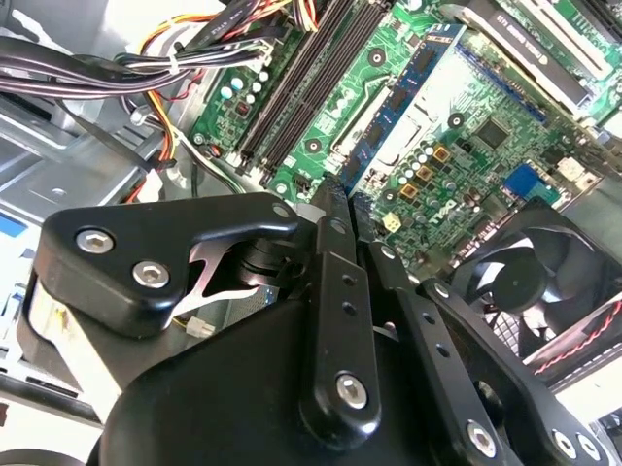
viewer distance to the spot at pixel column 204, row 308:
12.3 inches
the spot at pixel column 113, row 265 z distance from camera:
2.8 inches
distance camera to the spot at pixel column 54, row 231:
2.8 inches
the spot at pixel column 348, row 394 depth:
2.4 inches
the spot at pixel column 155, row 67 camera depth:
7.7 inches
